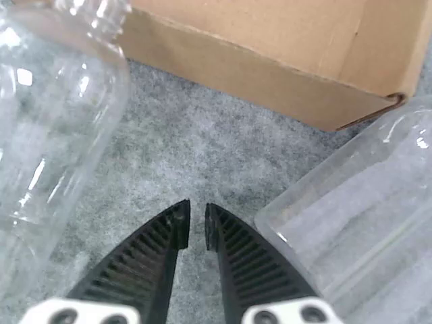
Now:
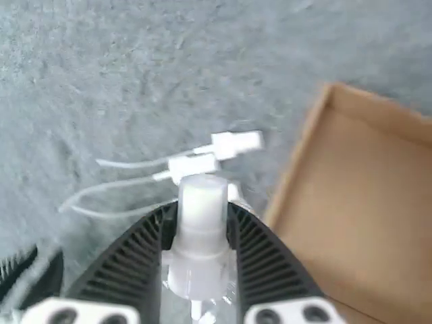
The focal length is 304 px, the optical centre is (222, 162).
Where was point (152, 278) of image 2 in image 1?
on the gripper
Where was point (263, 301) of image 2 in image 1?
on the gripper
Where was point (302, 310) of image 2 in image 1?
on the gripper
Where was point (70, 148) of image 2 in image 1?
out of view
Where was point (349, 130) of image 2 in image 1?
out of view
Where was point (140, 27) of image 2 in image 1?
out of view
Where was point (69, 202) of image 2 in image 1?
out of view
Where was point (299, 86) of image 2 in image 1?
out of view
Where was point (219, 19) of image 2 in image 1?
out of view
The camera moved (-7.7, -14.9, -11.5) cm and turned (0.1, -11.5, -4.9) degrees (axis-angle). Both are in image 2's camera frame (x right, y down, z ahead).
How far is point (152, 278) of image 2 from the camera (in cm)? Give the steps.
Match in image 1: it moves with the camera, so can't triangulate
Depth by eye ≈ 9.1 cm
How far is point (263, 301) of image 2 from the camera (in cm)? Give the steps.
Match in image 1: it moves with the camera, so can't triangulate
Depth by eye ≈ 8.2 cm
